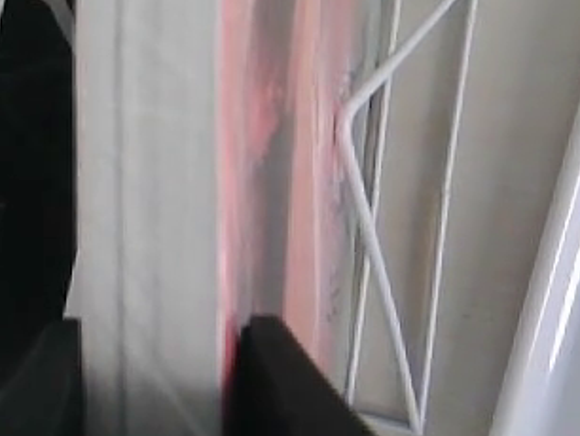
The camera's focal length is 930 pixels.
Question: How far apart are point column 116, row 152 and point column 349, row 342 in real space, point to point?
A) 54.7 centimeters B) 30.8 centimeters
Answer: B)

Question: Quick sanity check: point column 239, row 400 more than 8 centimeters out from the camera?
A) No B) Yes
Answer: B)

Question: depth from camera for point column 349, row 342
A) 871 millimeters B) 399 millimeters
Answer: B)

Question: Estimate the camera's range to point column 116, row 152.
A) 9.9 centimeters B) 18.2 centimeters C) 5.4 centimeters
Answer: A)

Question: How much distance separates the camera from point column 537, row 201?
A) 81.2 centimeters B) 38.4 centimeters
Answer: B)

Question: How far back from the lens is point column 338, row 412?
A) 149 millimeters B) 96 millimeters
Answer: B)

